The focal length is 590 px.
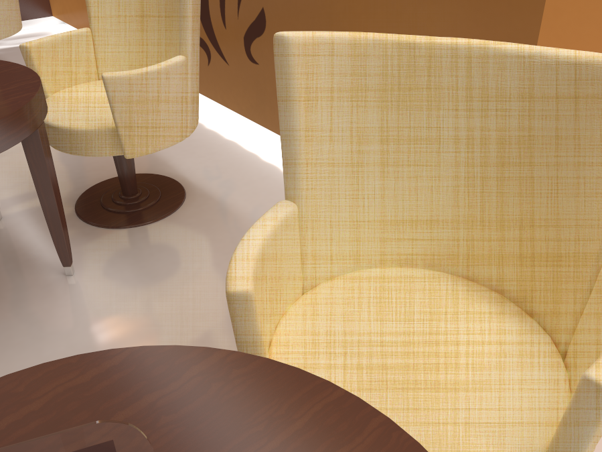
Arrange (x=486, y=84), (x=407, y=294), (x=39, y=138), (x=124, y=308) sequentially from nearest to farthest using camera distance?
(x=486, y=84)
(x=407, y=294)
(x=39, y=138)
(x=124, y=308)

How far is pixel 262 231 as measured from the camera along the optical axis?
3.86 feet

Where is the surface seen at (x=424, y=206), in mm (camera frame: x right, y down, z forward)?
(282, -44, 1351)

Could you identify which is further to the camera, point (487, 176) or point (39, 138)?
point (39, 138)

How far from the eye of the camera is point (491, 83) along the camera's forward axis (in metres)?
1.19

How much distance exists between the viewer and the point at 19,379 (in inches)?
33.3

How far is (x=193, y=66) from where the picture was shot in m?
2.23

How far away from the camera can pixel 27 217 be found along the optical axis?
2515mm

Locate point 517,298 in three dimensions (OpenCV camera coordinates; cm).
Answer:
(47, 16, 131)

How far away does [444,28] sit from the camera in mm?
1953

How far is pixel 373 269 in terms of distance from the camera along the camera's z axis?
141cm

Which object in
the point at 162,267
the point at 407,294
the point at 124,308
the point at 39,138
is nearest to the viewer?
the point at 407,294

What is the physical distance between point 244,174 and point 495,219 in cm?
170

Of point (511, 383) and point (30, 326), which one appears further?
point (30, 326)

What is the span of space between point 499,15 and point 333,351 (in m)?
1.19

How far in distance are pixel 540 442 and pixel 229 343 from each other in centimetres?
107

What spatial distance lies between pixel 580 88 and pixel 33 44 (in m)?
2.06

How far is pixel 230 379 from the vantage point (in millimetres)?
841

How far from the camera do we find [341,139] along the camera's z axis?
126cm

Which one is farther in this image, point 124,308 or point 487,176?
point 124,308

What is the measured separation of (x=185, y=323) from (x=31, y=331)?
0.50 m

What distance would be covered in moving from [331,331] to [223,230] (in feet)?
4.12

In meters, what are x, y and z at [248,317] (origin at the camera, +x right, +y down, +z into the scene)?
(-0.09, 0.16, 1.05)
